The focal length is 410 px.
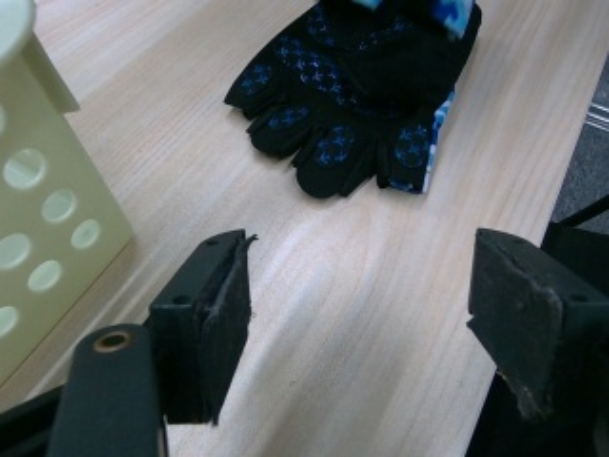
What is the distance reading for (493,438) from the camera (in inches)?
8.78

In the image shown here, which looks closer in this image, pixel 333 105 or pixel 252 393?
pixel 252 393

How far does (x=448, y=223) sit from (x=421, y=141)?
32mm

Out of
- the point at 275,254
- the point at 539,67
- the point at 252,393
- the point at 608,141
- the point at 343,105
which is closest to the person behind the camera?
the point at 252,393

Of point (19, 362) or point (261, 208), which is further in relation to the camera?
point (261, 208)

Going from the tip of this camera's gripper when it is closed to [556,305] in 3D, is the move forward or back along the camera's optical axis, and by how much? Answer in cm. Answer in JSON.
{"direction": "back", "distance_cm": 4.8}

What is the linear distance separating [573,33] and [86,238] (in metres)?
0.240

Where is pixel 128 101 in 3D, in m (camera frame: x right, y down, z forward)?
(-0.075, -0.054, 0.180)

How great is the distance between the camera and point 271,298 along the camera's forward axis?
0.135 m

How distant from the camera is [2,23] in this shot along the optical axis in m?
0.073

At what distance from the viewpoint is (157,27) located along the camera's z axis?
205 mm

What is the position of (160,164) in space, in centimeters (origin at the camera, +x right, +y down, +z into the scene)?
(-5.5, -2.5, 16.3)

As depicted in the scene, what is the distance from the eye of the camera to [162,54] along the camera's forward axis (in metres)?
0.196

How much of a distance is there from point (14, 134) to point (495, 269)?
102 millimetres

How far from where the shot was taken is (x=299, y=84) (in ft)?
0.571

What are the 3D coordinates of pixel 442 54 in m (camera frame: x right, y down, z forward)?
(0.058, -0.073, 0.169)

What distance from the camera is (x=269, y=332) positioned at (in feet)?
0.426

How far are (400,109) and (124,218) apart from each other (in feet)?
0.356

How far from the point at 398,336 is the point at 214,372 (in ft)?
0.238

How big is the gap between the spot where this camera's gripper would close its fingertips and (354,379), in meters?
0.039

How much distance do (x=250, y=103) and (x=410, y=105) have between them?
6.4 cm

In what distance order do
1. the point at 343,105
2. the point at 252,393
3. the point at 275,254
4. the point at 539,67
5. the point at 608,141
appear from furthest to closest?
the point at 608,141, the point at 539,67, the point at 343,105, the point at 275,254, the point at 252,393

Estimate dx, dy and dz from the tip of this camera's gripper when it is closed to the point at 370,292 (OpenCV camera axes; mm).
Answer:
(5, 14, 23)

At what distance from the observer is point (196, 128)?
17.2 cm

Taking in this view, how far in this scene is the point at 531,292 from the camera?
7.1 centimetres

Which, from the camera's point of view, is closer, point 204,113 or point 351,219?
point 351,219

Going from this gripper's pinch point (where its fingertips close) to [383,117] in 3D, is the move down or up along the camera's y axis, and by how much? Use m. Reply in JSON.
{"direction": "up", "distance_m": 0.052}
